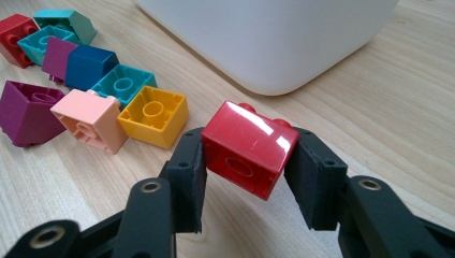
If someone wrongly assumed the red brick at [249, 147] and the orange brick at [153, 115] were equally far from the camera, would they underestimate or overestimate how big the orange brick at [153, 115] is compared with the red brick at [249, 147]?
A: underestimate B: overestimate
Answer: A
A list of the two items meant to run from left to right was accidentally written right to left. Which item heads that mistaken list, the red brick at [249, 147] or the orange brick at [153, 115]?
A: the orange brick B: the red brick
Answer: B
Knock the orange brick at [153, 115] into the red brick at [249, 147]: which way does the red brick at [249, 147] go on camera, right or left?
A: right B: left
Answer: A
